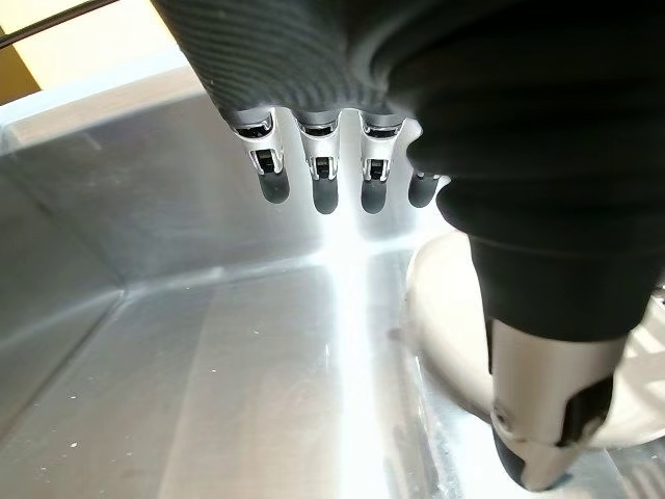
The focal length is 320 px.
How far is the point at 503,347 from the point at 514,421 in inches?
0.72

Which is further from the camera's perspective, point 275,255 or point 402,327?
point 275,255

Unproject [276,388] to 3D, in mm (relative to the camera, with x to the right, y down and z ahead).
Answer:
(-51, 98, 265)

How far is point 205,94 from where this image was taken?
263mm

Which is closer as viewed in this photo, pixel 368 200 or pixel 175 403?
pixel 368 200

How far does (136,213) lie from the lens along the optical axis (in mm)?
349

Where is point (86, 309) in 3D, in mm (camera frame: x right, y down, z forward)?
(-299, 49, 386)

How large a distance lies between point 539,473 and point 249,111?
4.81 inches

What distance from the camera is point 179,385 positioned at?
291 mm

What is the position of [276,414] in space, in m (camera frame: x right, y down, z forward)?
(-0.048, 0.111, 0.248)

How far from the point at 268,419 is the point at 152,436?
0.319 feet

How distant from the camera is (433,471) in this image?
0.192m

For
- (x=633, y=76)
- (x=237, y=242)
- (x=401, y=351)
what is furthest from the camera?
(x=237, y=242)

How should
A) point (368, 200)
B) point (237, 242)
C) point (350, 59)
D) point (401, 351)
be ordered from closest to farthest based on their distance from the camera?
point (350, 59), point (368, 200), point (401, 351), point (237, 242)

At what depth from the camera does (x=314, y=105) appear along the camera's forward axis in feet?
0.277

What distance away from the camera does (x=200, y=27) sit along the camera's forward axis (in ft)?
0.215

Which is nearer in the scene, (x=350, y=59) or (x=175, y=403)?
(x=350, y=59)

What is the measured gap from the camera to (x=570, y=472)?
0.572ft

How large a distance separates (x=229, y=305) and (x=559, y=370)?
336mm

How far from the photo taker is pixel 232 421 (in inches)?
9.89

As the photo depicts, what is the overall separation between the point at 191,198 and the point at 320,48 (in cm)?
31.2

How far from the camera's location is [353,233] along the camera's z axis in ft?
1.204

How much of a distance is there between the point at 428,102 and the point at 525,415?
0.214ft
